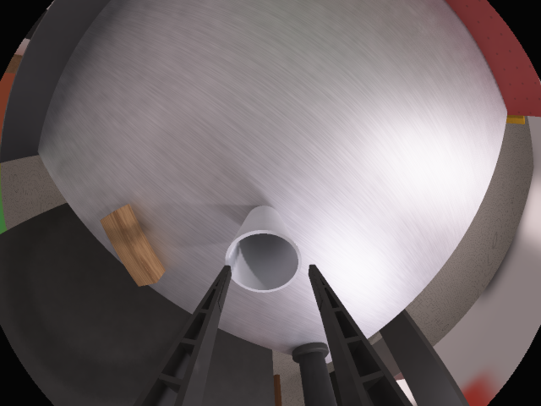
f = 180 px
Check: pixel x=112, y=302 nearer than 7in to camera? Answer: no
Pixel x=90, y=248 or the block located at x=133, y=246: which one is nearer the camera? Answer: the block located at x=133, y=246
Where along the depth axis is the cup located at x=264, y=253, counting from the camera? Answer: roughly 213mm
